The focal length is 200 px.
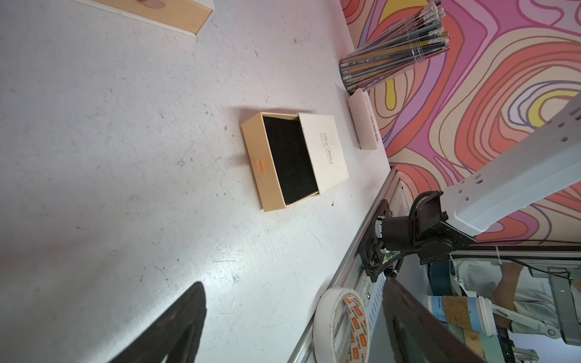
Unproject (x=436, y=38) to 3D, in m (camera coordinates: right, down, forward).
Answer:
(0.245, -0.222, 0.343)

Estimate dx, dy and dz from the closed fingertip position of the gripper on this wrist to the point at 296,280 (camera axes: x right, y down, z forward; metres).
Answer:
(0.005, 0.058, 0.134)

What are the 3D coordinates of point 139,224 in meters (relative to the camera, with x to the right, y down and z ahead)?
(-0.099, 0.028, 0.132)

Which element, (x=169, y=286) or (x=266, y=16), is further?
(x=266, y=16)

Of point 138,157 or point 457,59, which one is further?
point 457,59

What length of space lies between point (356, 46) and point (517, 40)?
1.160ft

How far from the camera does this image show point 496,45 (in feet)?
1.480

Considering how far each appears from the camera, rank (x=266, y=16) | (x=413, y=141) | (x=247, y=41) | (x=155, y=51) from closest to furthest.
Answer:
(x=155, y=51), (x=247, y=41), (x=266, y=16), (x=413, y=141)

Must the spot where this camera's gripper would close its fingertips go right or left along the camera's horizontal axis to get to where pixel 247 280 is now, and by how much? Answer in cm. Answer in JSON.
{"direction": "left", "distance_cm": 4.0}

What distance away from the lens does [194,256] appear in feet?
0.504

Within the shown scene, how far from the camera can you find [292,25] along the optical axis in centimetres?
32.8

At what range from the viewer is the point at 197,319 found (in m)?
0.089

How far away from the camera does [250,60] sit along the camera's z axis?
23.9 cm

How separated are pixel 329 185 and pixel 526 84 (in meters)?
0.547

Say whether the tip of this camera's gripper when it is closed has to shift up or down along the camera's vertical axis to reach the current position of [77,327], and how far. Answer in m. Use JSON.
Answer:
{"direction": "down", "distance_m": 0.022}

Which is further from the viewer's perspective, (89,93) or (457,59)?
(457,59)

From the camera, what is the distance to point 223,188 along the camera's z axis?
183 millimetres

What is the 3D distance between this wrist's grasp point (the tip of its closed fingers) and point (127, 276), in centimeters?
10.4

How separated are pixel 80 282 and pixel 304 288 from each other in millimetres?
193

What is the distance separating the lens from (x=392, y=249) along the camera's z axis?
395mm

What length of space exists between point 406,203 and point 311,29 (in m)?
0.555

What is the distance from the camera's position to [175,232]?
0.482ft

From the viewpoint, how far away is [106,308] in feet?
0.374

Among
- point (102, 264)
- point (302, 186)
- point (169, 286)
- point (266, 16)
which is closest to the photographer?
point (102, 264)

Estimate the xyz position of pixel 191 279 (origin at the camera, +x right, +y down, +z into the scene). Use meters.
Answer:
(-0.074, 0.070, 0.149)

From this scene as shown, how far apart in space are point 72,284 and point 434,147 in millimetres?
721

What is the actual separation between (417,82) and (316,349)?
622 millimetres
